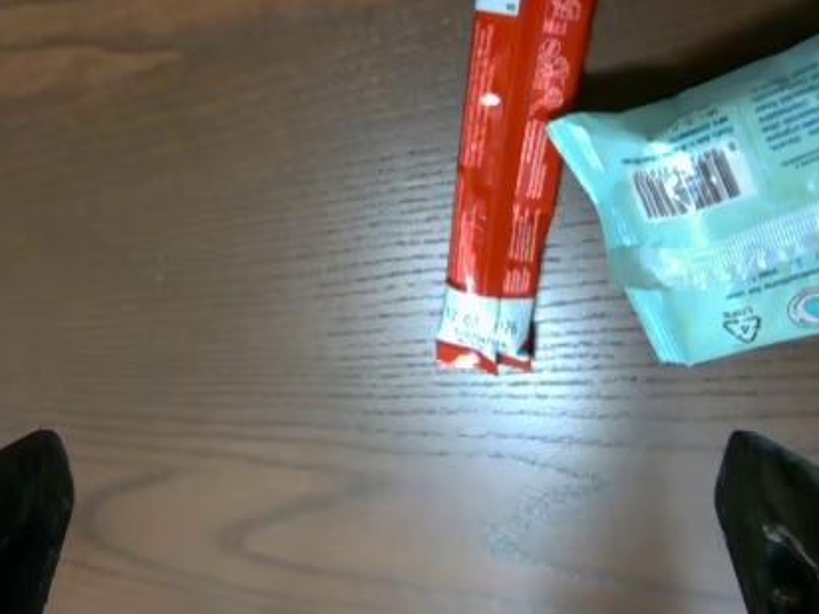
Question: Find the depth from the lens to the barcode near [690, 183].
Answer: Somewhere near 15.8 cm.

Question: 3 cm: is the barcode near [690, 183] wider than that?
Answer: no

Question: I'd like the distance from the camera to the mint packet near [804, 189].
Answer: 15.1 cm.

